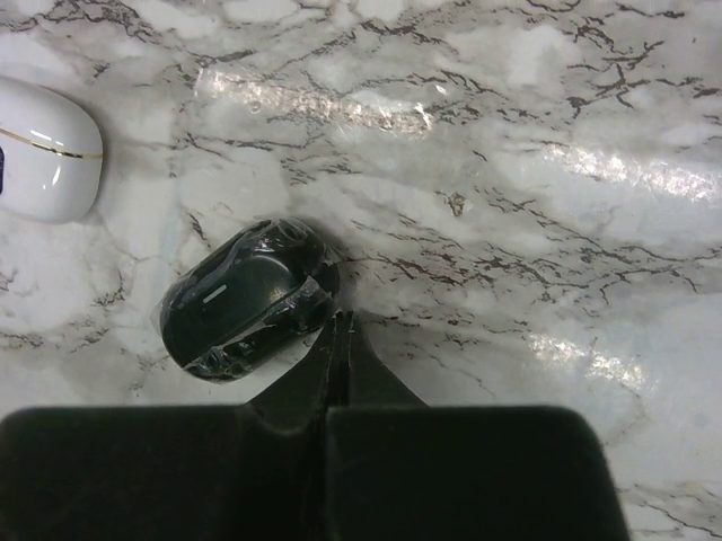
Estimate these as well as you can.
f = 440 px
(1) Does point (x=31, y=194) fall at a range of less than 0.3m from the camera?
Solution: yes
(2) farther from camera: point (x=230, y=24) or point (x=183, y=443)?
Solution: Comparing how far point (x=230, y=24) and point (x=183, y=443) are from the camera, the farther is point (x=230, y=24).
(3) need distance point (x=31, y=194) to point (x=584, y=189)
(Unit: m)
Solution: The 3D distance between point (x=31, y=194) and point (x=584, y=189) comes to 0.176m.
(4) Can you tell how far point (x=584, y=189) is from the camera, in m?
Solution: Point (x=584, y=189) is at a depth of 0.127m.
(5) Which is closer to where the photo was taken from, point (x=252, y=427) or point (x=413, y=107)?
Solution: Measured from the camera, the closer of point (x=252, y=427) and point (x=413, y=107) is point (x=252, y=427).
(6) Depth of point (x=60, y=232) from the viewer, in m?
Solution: Looking through the camera, point (x=60, y=232) is about 0.174m away.
